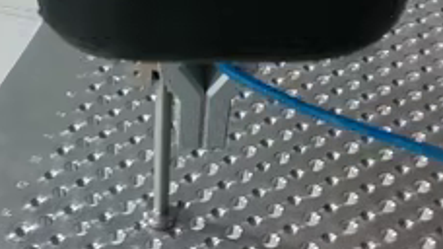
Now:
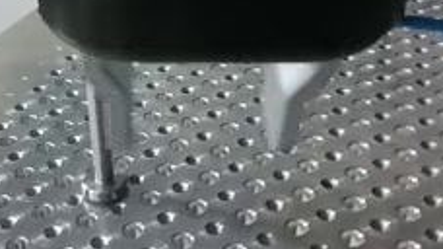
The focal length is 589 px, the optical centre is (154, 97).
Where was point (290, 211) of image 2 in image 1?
[303, 234]
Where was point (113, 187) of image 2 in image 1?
[169, 217]
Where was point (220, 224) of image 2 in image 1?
[253, 248]
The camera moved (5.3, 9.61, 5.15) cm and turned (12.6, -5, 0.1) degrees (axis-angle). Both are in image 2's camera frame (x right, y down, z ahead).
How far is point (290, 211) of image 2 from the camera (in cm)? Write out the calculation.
Match in image 1: (303, 234)
Lens distortion: small
With the camera's turn undone = (303, 234) rotated by (-12.6, 5, -0.1) degrees = (375, 386)
Shift in y = 386 - 211 = 175 px
Pixels from centre = 386 - 97 = 289 px
Depth = (focal length * move down - pixels from centre * move ahead) / shift = (589 * 9.61 - 289 * 5.15) / 175 = (5660.29 - 1488.35) / 175 = 4171.94 / 175 = 23.8 cm
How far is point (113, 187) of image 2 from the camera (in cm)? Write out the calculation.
Match in image 1: (169, 217)
Lens distortion: small
With the camera's turn undone = (169, 217) rotated by (-12.6, 5, -0.1) degrees = (224, 362)
Shift in y = 362 - 187 = 175 px
Pixels from centre = 362 - 97 = 265 px
Depth = (focal length * move down - pixels from centre * move ahead) / shift = (589 * 9.61 - 265 * 5.15) / 175 = (5660.29 - 1364.75) / 175 = 4295.54 / 175 = 24.5 cm
